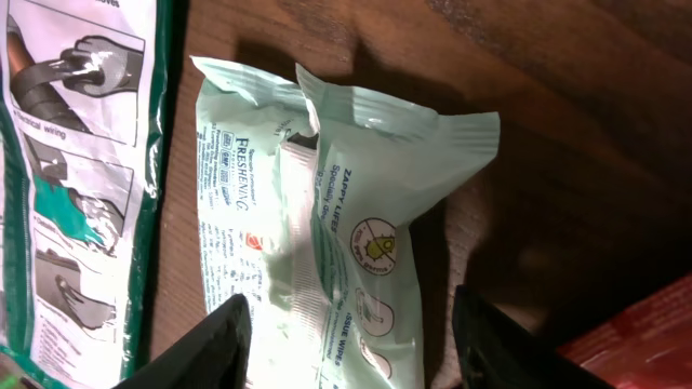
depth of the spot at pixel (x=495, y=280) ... 10 centimetres.
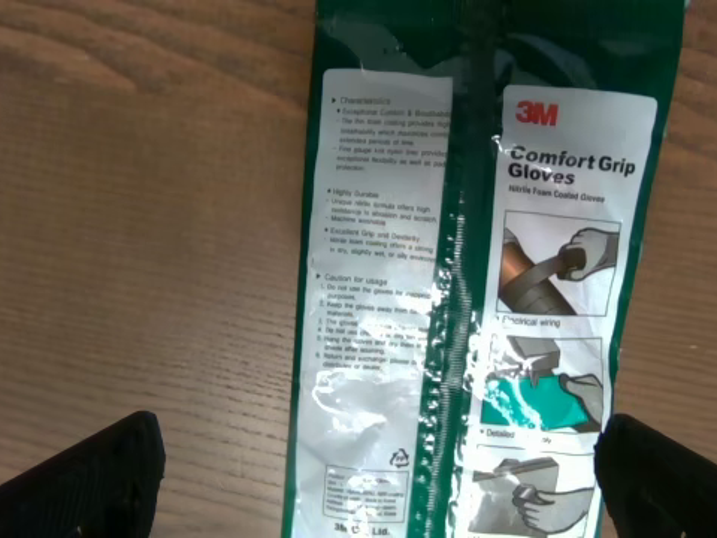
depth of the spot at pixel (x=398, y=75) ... 18 centimetres.
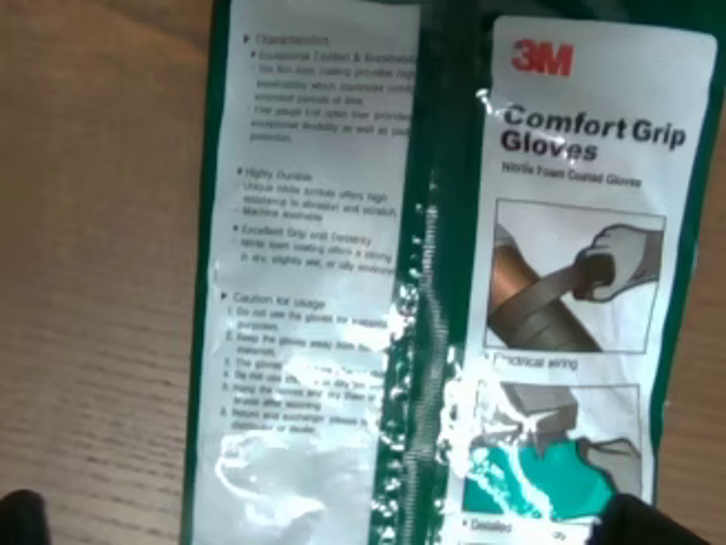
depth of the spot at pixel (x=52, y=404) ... 20 centimetres.
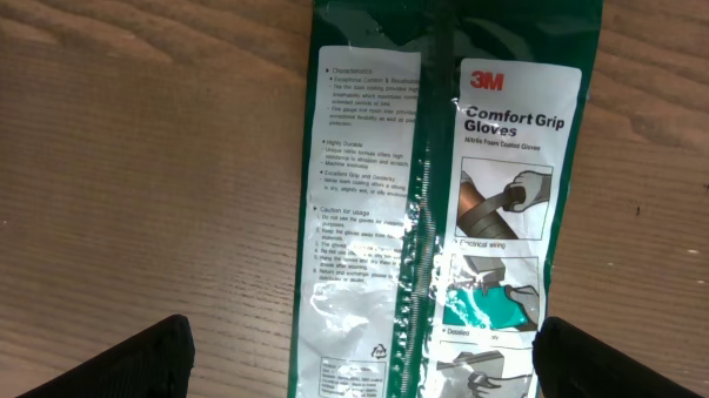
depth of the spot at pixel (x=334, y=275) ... 20 centimetres.
